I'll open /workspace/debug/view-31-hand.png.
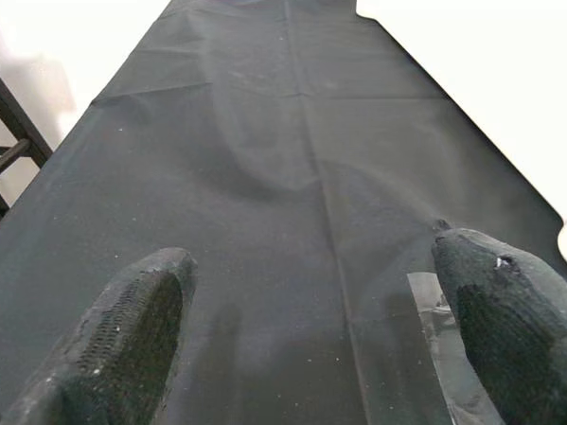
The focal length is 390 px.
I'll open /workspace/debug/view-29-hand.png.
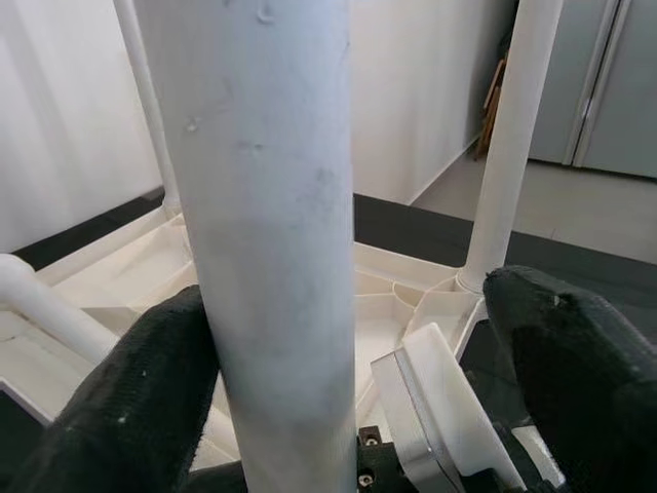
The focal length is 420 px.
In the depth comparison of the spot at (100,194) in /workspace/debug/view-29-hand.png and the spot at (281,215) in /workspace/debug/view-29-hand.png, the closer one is the spot at (281,215) in /workspace/debug/view-29-hand.png.
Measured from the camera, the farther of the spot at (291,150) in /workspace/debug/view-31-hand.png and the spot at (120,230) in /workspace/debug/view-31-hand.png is the spot at (291,150) in /workspace/debug/view-31-hand.png.
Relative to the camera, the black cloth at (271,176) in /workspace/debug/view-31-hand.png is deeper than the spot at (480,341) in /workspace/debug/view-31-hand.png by 185 mm.
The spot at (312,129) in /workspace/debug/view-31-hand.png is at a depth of 307 mm.
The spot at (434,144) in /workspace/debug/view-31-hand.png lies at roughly 289 mm from the camera.
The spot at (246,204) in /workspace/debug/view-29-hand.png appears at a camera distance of 64 mm.
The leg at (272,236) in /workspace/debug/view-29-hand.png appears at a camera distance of 66 mm.
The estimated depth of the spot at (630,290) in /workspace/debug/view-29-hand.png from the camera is 447 mm.
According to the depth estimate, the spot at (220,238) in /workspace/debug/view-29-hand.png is 68 mm from the camera.
